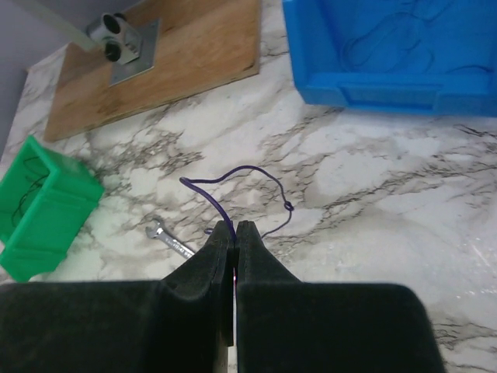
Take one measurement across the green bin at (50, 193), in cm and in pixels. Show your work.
Real size ≈ 16.7 cm
Edges: (4, 268), (70, 158)
Apparent size = √((70 − 4)² + (268 − 158)²) = 128 px
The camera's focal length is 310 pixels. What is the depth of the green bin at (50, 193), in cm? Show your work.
Depth = focal length × real size ÷ apparent size = 310 × 16.7 ÷ 128 = 40.4 cm
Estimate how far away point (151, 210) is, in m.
0.39
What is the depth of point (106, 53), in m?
0.44
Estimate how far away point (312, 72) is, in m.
0.26
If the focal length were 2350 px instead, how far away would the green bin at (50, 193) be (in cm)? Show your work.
Depth = focal length × real size ÷ apparent size = 2350 × 16.7 ÷ 128 = 306.6 cm
